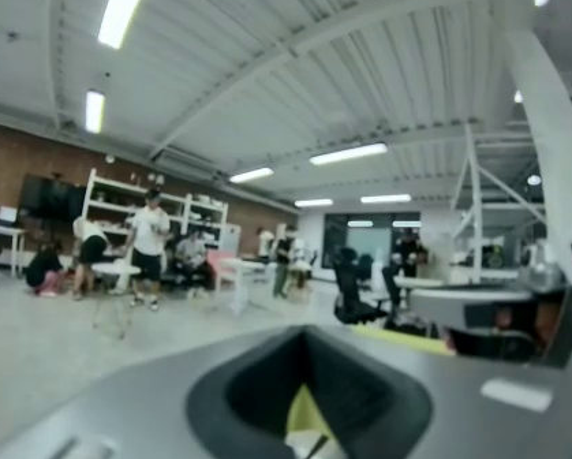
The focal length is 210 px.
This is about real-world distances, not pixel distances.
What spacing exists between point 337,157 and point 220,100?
71.49 inches

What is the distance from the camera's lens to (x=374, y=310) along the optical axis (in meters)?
2.004

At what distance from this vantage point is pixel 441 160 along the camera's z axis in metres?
3.048

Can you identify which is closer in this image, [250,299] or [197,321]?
[197,321]

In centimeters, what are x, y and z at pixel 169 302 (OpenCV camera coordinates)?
(-184.0, 115.3, 295.2)

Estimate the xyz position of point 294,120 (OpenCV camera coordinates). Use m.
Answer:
(0.104, -1.578, 2.761)

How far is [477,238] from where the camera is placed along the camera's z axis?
93.2 centimetres

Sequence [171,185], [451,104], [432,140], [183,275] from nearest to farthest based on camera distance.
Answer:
[451,104] < [432,140] < [183,275] < [171,185]

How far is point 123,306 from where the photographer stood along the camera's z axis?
2.362 metres

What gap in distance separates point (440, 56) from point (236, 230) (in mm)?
5124

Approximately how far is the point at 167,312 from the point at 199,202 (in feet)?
8.642

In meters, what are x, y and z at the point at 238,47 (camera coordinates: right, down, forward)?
(-0.488, -1.742, 1.561)

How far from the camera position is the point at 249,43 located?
1511 millimetres

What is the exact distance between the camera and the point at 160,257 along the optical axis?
2670mm

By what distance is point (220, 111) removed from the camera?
2665 millimetres

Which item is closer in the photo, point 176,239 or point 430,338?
point 430,338

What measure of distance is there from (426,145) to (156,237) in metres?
4.284

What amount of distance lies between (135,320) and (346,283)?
252.2 centimetres

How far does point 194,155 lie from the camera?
421.4 centimetres

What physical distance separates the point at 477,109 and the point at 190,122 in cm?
377.8

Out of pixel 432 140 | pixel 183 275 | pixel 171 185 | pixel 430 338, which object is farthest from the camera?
pixel 171 185

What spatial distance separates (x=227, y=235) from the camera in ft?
16.617

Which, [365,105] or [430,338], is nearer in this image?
[430,338]
